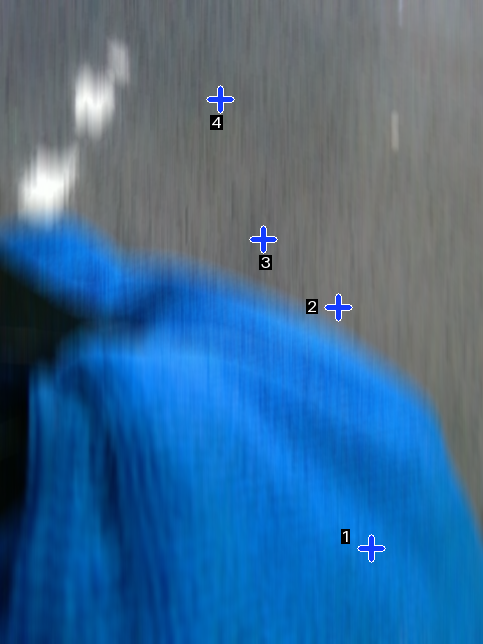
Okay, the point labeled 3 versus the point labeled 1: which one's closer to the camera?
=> the point labeled 1
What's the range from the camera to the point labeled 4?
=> approximately 7.1 in
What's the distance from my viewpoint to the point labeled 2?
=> approximately 6.4 in
